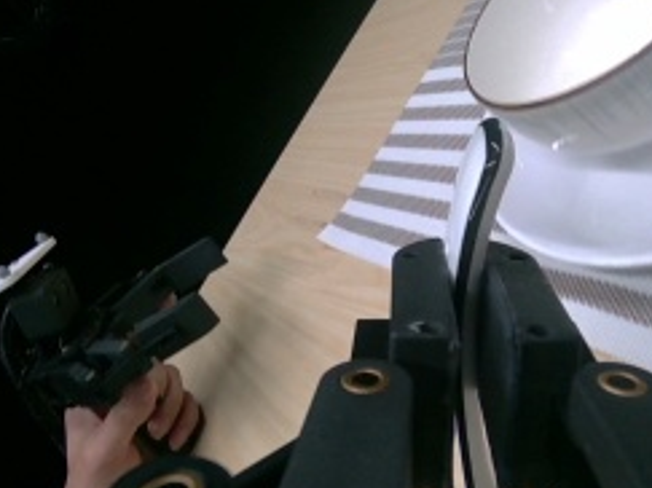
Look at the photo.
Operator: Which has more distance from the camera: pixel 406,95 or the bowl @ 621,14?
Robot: Pixel 406,95
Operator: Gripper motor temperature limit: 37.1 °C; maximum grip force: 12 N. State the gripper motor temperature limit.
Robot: 37.1 °C
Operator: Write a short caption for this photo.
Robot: A black gripper holds a utensil beside white dishes on a striped placemat.
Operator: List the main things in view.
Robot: Bowl, white dish, spoon-like utensil, striped placemat, table, two black grippers, hand
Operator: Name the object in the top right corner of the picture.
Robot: It is a white bowl with a brown rim.
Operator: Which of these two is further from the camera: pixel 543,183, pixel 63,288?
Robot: Pixel 63,288
